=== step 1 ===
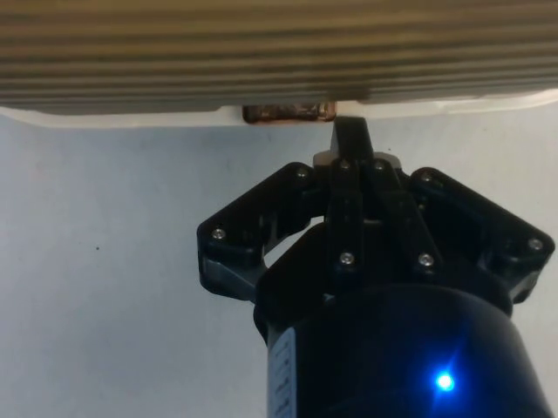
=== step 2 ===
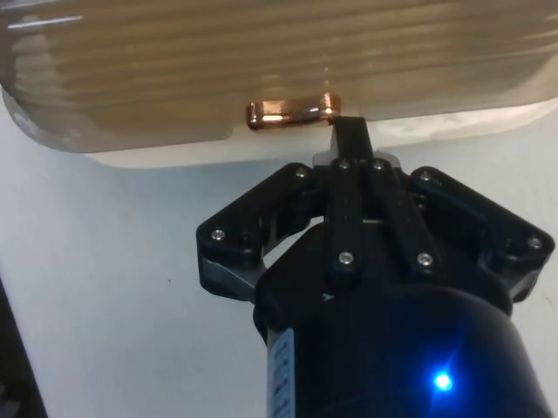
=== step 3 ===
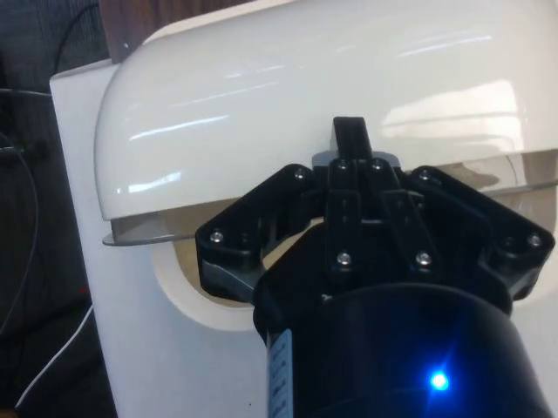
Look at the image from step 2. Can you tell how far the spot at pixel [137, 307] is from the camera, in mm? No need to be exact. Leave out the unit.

543

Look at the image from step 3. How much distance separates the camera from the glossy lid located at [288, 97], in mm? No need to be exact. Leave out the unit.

261

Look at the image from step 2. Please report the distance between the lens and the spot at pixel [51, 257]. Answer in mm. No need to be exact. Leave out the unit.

535

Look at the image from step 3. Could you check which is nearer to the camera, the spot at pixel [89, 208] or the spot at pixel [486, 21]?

spot at pixel [486, 21]

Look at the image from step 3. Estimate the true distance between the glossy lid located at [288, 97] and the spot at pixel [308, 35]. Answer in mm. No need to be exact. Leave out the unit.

31

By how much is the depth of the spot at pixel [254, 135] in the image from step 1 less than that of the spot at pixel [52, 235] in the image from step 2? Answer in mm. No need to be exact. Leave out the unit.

130

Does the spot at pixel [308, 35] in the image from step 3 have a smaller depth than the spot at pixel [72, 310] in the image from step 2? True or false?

true

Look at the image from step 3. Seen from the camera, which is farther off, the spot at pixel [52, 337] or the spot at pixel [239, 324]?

spot at pixel [52, 337]

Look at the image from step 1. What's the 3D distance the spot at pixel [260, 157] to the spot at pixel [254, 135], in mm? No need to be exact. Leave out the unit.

17

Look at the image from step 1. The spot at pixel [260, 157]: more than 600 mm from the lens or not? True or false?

false

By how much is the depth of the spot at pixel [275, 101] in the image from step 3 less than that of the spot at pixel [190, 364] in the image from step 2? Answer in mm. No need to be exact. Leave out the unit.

295

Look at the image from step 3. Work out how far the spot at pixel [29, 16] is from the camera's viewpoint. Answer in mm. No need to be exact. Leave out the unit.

1366

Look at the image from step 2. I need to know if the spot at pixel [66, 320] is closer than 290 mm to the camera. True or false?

false

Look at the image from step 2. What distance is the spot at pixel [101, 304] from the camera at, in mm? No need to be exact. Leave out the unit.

547

